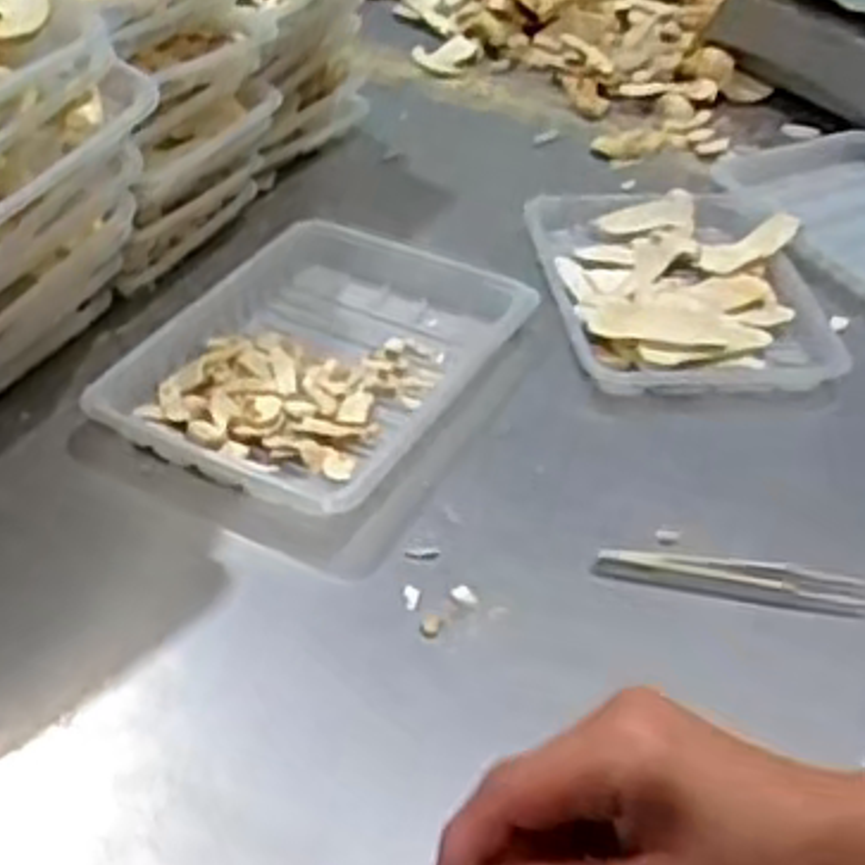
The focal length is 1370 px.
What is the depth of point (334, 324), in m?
0.678
